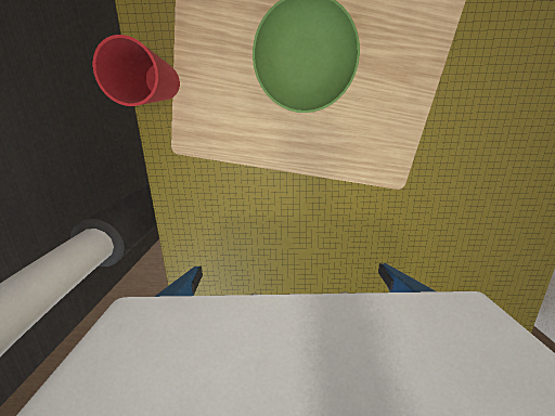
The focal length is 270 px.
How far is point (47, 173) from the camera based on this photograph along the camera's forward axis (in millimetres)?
551

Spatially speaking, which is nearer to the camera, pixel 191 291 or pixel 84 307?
pixel 191 291

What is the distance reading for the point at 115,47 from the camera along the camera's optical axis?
299mm

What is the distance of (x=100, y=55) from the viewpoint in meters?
0.293

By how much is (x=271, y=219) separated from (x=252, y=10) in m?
0.298

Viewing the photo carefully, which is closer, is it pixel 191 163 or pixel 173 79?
pixel 173 79

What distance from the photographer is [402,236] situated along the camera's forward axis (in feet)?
1.528

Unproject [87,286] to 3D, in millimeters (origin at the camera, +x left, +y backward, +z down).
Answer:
(462, -657, 191)

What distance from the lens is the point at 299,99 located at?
1.252ft

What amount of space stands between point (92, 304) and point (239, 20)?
0.713 meters

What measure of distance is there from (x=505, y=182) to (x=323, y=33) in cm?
36.6

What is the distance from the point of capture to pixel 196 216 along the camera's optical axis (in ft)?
1.495

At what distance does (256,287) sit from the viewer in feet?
1.649

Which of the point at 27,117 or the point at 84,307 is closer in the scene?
the point at 27,117

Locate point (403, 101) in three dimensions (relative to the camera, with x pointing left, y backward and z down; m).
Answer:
(-0.183, -0.393, -0.155)

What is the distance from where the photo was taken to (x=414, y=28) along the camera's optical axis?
36.3 cm

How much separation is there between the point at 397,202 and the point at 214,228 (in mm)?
309

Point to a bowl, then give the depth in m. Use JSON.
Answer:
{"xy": [306, 53], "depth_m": 0.370}

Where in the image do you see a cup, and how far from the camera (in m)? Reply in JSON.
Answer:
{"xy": [132, 72], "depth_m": 0.352}
